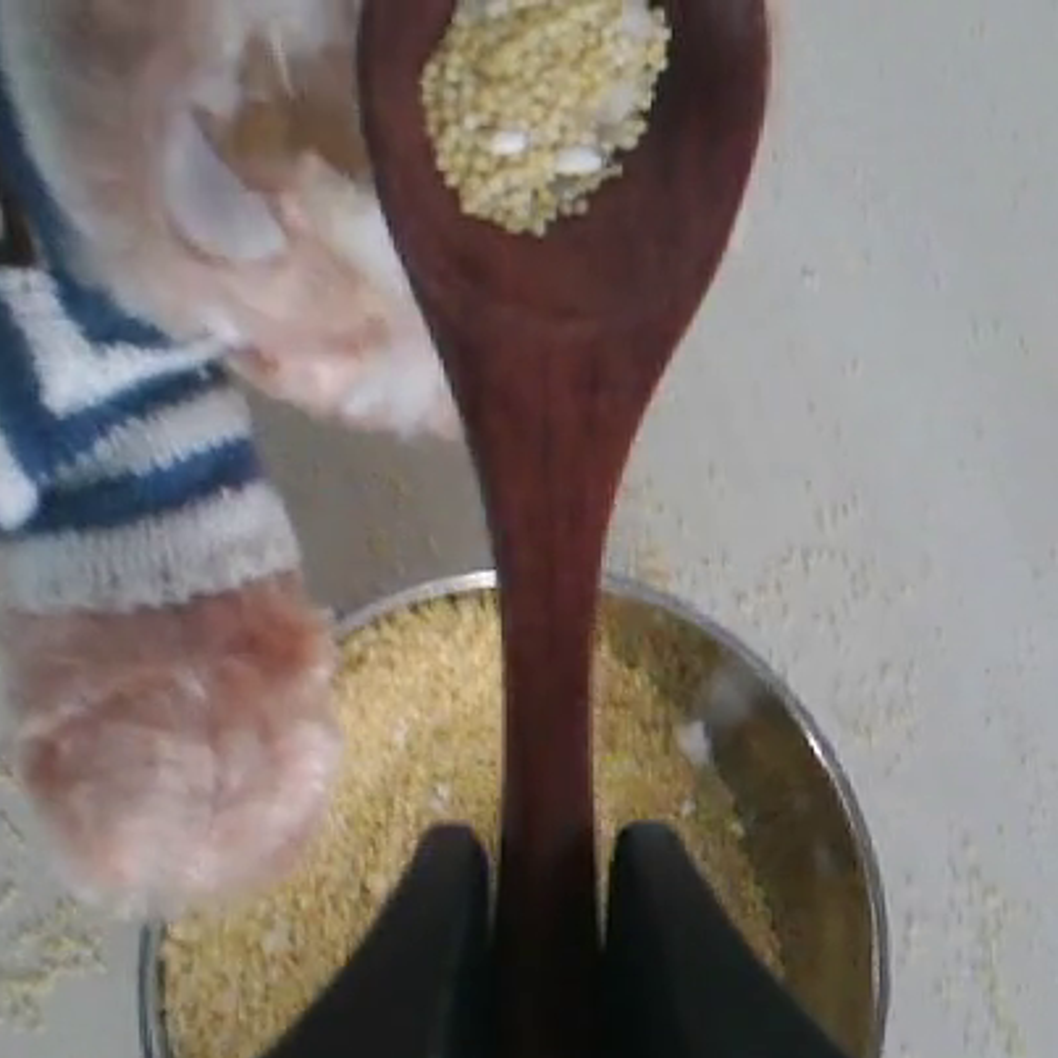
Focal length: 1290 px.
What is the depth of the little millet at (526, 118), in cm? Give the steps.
Physical size ≈ 1.9 cm
Endpoints: (426, 118), (647, 118)
Size in pixels = 647 - 426 = 221 px
Distance = focal length · physical size / size in pixels = 1290 · 1.9 / 221 = 11.1 cm
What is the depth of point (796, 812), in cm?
26.2
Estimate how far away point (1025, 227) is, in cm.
36.2
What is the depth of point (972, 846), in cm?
32.8
